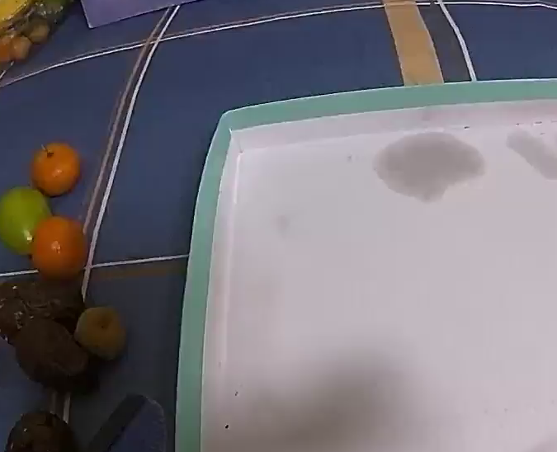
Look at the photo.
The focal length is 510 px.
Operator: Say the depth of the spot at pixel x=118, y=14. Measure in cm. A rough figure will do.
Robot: 46
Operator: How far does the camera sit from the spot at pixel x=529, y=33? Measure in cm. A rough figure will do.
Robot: 32
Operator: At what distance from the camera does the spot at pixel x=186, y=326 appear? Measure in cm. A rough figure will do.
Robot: 21
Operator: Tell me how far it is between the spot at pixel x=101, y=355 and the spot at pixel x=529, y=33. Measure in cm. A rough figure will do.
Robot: 35
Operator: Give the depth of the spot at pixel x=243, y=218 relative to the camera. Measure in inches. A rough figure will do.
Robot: 11
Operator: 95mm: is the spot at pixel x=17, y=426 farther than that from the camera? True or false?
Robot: true
